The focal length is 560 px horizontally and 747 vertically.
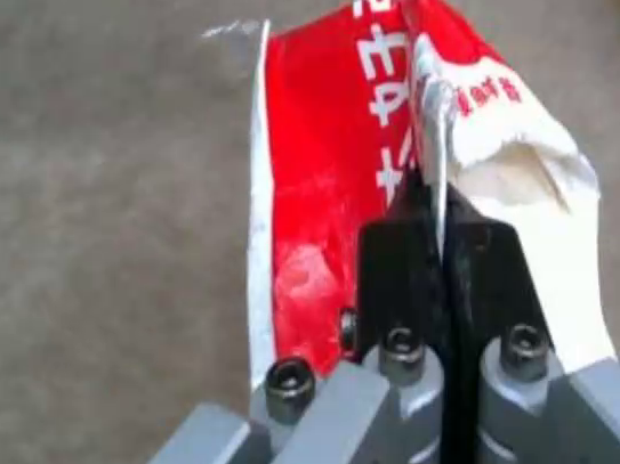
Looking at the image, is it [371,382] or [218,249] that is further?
[218,249]

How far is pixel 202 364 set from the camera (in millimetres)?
240

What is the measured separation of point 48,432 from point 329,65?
0.14 m

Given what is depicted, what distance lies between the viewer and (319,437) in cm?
7.4

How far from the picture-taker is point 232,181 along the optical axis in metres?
0.28

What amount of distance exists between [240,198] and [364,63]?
136mm

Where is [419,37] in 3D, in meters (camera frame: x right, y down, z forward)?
(0.029, -0.038, 0.142)

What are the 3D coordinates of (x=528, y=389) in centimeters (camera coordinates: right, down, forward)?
(3.4, 1.9, 8.4)

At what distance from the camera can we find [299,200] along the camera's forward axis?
6.13 inches

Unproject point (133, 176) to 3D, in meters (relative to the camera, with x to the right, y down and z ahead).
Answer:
(-0.081, -0.020, 0.270)

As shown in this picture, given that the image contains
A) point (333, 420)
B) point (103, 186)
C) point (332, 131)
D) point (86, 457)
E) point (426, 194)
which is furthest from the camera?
point (103, 186)

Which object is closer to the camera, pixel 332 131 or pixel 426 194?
pixel 426 194

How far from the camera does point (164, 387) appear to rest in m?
0.23

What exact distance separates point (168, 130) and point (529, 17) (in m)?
0.30

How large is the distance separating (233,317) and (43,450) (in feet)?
0.26

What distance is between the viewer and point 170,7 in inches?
12.63

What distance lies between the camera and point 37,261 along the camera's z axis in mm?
241

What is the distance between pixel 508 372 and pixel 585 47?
42.3 centimetres

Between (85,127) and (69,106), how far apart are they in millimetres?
11

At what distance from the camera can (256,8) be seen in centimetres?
34.0

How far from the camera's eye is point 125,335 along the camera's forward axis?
0.24 metres

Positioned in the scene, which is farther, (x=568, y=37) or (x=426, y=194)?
(x=568, y=37)

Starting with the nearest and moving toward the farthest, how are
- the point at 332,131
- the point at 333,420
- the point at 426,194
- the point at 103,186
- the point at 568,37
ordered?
the point at 333,420 < the point at 426,194 < the point at 332,131 < the point at 103,186 < the point at 568,37
